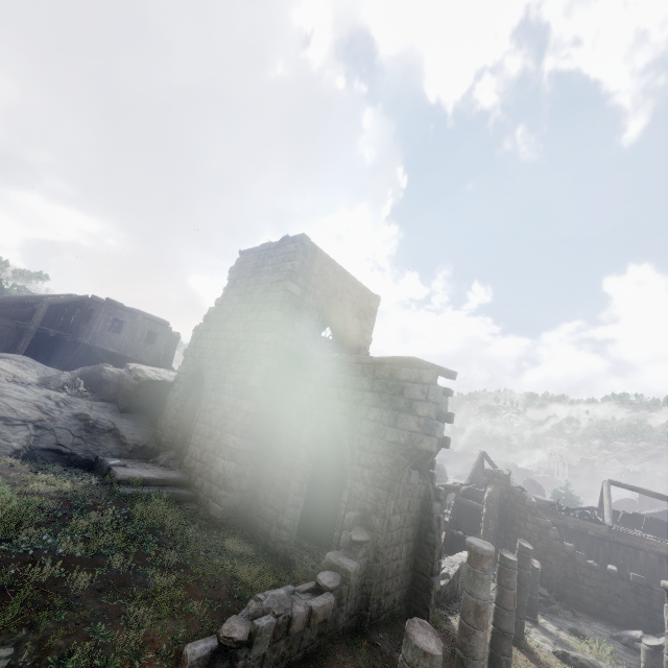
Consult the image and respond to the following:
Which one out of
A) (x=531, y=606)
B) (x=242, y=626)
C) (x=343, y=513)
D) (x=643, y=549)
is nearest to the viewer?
(x=242, y=626)

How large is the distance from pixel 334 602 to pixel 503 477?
1739cm

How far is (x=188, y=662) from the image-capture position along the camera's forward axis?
16.2 ft

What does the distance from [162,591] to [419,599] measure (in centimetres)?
759

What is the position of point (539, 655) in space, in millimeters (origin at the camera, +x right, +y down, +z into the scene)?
(6827, 10718, 11117)

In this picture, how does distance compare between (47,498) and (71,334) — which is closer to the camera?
(47,498)

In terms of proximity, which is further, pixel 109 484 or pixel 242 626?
pixel 109 484

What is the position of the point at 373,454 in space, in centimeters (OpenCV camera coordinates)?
(108, 331, 918)

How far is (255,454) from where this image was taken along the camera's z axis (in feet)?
37.6

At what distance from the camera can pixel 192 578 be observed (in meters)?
7.06

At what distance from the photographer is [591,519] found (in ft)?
76.4

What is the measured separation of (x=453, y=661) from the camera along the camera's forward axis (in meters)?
8.67

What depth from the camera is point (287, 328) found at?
1253 centimetres

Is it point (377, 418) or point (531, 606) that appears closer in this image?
point (377, 418)

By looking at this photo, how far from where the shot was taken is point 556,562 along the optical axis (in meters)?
18.1

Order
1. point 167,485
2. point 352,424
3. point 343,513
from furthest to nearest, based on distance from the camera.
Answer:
point 167,485 > point 352,424 > point 343,513

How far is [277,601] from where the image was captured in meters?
5.87

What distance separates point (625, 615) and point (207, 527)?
20.4 metres

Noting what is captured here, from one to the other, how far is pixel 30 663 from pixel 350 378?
8.21m

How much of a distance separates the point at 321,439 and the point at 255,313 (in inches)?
222

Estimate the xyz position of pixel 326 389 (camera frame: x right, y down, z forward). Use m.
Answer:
(-0.26, 1.85, 11.04)

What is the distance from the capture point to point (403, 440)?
8.74 meters

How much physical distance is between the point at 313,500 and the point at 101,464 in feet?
25.5
